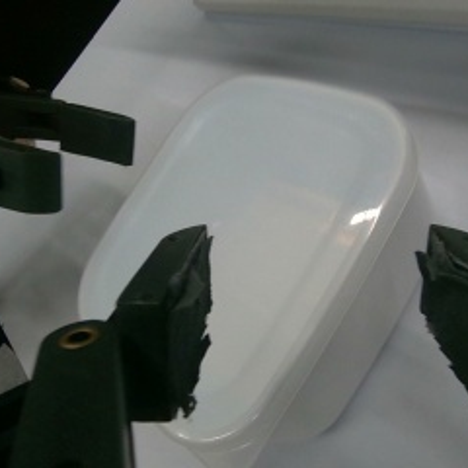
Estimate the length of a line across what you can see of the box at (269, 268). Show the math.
Actual span ≈ 12.3 cm
Endpoints: (140, 182), (383, 344)
Span in pixels = √((383 - 140)² + (344 - 182)²) = 292 px
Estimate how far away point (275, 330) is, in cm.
12.3
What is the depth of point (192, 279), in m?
0.085
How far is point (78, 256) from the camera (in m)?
0.301
